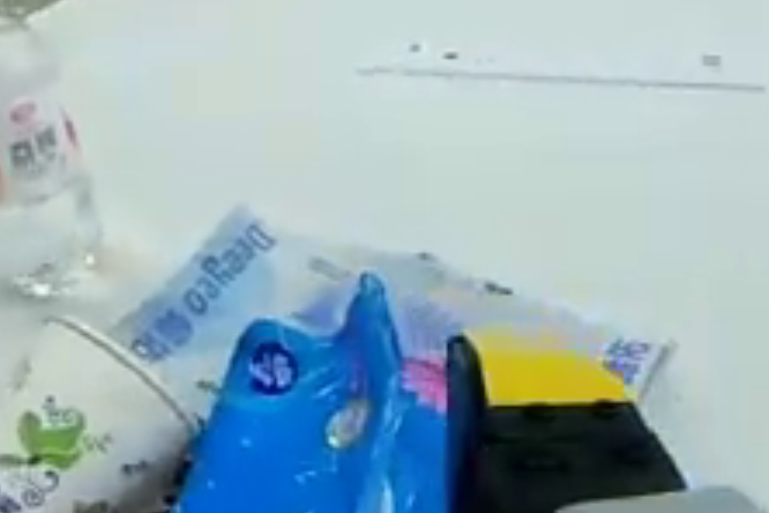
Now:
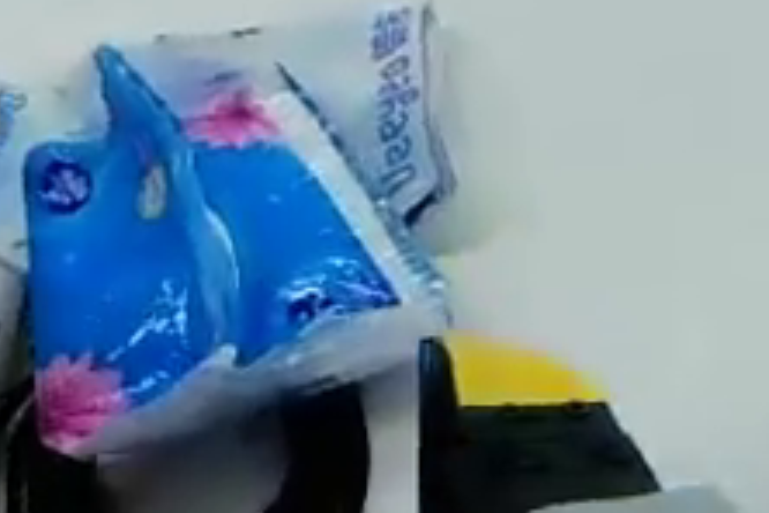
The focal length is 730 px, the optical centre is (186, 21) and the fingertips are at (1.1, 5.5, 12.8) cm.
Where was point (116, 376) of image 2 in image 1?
out of view
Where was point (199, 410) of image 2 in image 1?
out of view
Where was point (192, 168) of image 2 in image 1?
[396, 425]
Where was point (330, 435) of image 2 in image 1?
out of view
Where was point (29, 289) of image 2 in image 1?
[194, 452]
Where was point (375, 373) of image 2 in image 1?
out of view
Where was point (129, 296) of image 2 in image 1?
[276, 505]
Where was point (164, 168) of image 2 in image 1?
[370, 406]
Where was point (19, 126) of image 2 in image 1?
[256, 267]
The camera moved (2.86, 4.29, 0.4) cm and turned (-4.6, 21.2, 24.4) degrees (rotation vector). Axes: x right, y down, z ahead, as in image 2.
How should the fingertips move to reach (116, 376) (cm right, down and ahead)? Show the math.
Match in image 1: out of view, so can't triangulate
Depth ≈ 17.0 cm
Right of the camera ≈ -1.8 cm
Down from the camera ≈ 9.0 cm
From the fingertips = (right, down, depth) - fingertips = (-1.8, 9.0, 17.0) - (1.1, 5.5, 12.8) = (-2.9, 3.5, 4.2) cm
Between the fingers? no
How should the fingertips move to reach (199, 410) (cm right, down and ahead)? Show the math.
Match in image 1: out of view, so can't triangulate
Depth ≈ 14.5 cm
Right of the camera ≈ 0.3 cm
Down from the camera ≈ 8.6 cm
From the fingertips = (right, down, depth) - fingertips = (0.3, 8.6, 14.5) - (1.1, 5.5, 12.8) = (-0.8, 3.1, 1.7) cm
Between the fingers? no
